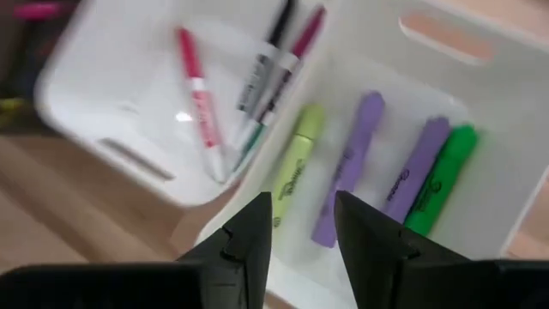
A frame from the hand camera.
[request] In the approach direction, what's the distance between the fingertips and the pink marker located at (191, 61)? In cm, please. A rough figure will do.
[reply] That'd be 16cm.
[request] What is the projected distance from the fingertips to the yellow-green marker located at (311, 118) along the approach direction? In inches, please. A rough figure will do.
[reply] Roughly 5in.
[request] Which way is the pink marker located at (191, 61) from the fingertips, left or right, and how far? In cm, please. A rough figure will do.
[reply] 9cm to the left.
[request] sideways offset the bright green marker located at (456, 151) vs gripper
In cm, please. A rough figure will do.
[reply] Approximately 11cm to the right.
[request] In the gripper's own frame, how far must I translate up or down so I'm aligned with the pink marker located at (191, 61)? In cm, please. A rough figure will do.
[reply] Shift 5cm up.
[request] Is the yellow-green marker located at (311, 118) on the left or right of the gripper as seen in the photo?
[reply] Right, that's it.
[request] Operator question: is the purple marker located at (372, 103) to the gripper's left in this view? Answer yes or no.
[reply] no
